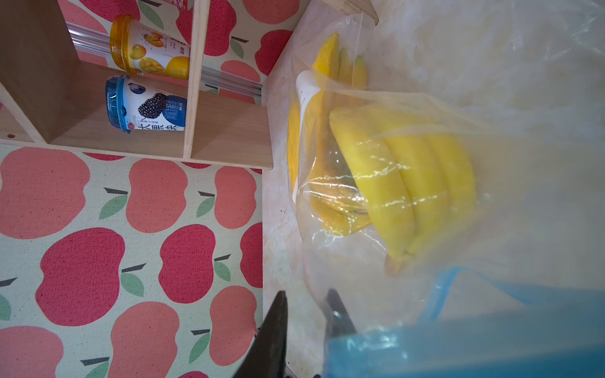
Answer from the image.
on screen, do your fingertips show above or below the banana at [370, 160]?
Below.

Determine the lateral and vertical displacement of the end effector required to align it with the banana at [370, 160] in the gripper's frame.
Right: 4.4 centimeters / up: 3.7 centimeters.

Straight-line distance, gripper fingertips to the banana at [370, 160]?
9.1 centimeters.

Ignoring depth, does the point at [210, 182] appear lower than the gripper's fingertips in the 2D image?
No.

